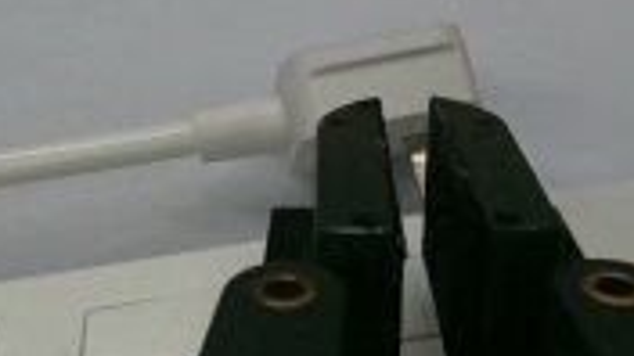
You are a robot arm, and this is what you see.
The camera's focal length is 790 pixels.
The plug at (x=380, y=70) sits 14 centimetres from the camera.
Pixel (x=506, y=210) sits 8 centimetres from the camera.
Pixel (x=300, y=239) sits 9 centimetres from the camera.
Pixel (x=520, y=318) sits 8 centimetres from the camera.
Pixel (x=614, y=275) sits 7 centimetres from the camera.
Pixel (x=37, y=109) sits 19 centimetres from the camera.
